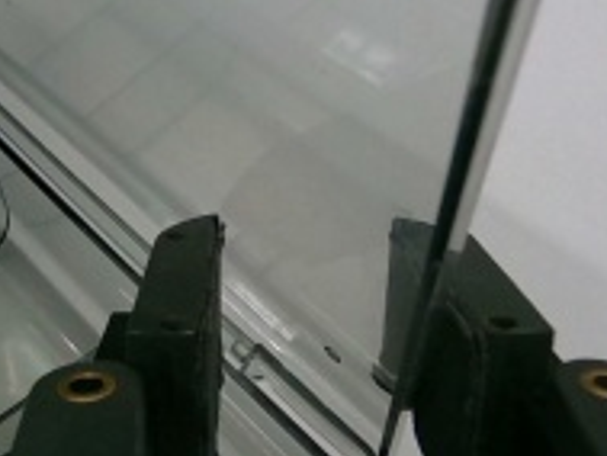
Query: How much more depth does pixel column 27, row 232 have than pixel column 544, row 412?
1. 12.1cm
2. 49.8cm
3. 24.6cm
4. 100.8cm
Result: 1.
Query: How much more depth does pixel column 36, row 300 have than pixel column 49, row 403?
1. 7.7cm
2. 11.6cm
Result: 2.
